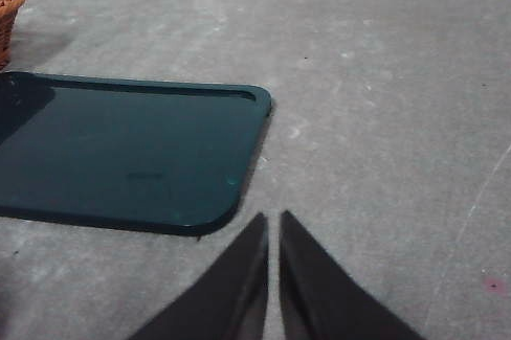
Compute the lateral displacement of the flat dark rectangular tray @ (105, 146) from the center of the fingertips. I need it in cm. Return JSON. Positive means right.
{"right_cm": -12.1}

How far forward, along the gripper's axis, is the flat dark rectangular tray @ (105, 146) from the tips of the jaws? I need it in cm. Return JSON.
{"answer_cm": 20.9}

